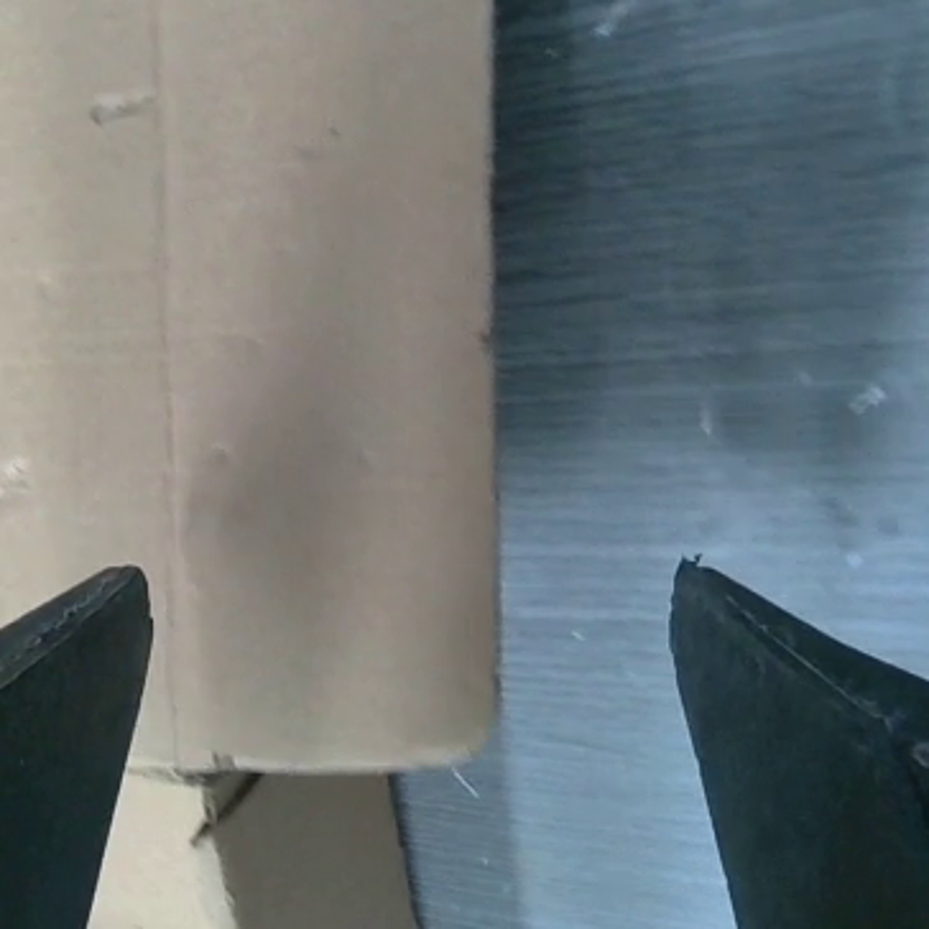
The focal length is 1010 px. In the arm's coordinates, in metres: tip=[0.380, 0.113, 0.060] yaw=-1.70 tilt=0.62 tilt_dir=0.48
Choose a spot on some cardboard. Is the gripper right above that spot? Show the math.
Cardboard: pixel (52, 167)
Where the gripper would land: (400, 580)
Offset right in the picture ≈ -0.070 m
Offset up in the picture ≈ 0.055 m
Picture right, in the arm's axes = (cos(yaw), sin(yaw)) = (cos(-1.70), sin(-1.70)) = (-0.129, -0.992)
Picture up, in the arm's axes = (-sin(yaw), cos(yaw)) = (0.992, -0.129)
Move = offset right * picture right + offset up * picture up = -0.070 * (-0.129, -0.992) + 0.055 * (0.992, -0.129) = (0.064, 0.062) m
Target = tip + move = (0.380, 0.113) + (0.064, 0.062) = (0.444, 0.175) m
Length of the move = sqrt(0.064^2 + 0.062^2) = 0.089 m
Lined up (within 0.02 m)? 0.089 >= 0.02, so no
